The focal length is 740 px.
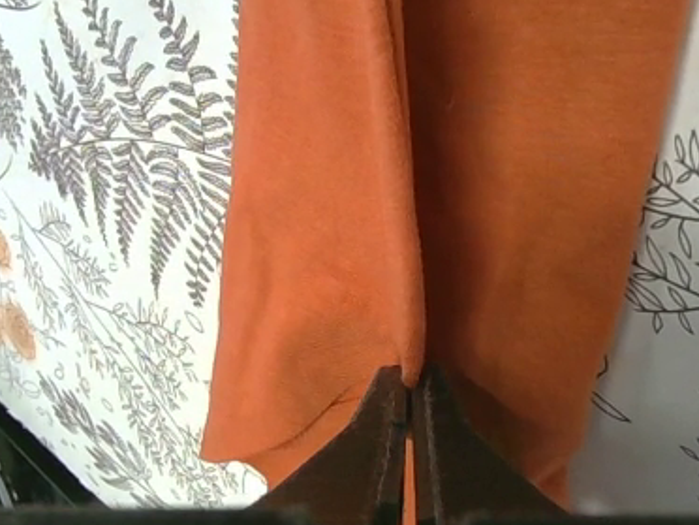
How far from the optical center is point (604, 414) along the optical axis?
13.8 cm

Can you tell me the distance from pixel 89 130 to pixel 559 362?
0.18 metres

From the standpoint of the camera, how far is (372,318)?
0.546 feet

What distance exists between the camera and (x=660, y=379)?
0.13 m

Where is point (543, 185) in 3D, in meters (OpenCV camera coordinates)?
(0.035, -0.014, 0.129)

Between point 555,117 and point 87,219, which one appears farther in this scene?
point 87,219

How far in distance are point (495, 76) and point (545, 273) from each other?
37 mm

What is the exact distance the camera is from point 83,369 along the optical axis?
1.011 feet

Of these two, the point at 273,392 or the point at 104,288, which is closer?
the point at 273,392

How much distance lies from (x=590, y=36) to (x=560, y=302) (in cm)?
4.7

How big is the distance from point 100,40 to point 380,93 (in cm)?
12.2

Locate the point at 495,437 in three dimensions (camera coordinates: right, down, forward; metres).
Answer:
(0.029, 0.035, 0.145)

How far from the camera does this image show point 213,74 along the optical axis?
0.19 metres

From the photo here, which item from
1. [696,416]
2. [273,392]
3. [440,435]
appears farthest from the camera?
[273,392]

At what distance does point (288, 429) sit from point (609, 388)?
93 millimetres

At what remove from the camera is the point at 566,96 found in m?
0.12

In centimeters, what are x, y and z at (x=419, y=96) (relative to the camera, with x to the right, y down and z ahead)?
(1.4, -3.2, 14.4)

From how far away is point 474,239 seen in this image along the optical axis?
0.465 ft

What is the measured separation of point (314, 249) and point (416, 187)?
3.3cm

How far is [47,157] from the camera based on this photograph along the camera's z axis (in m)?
0.28

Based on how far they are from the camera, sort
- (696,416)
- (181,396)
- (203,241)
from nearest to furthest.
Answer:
1. (696,416)
2. (203,241)
3. (181,396)

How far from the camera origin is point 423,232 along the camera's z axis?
0.494 ft

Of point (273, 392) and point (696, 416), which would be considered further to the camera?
point (273, 392)
